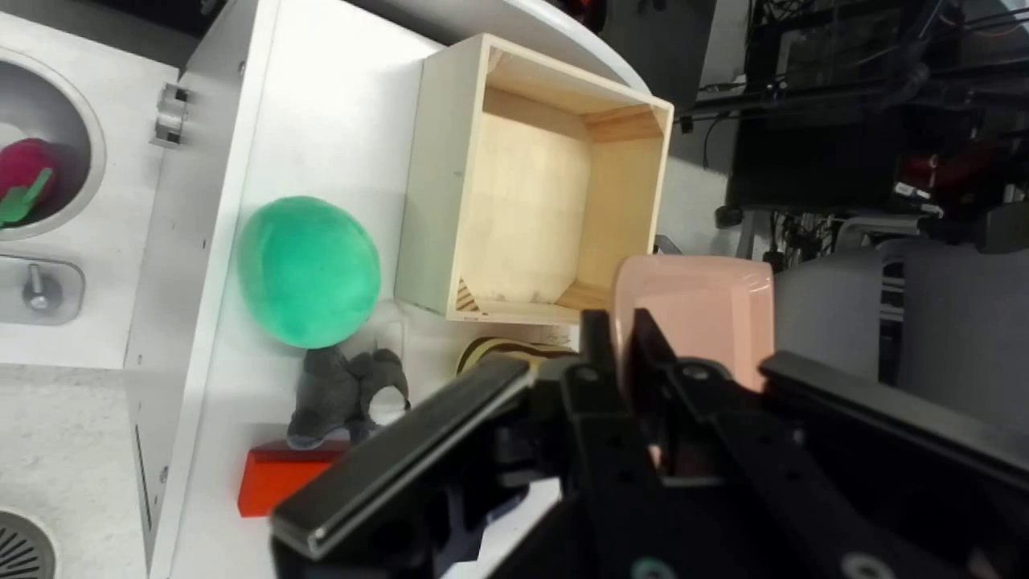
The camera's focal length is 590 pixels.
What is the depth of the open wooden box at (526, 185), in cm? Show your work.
Actual span ≈ 14.6 cm
Endpoints: (409, 168), (658, 206)
Span in the image = √((658 - 409)² + (206 - 168)²) = 252 px
Depth = focal length × actual span / span in the image = 590 × 14.6 / 252 = 34.2 cm
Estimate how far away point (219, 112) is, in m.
0.31
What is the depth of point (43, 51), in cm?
52.0
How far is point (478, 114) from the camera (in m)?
0.27
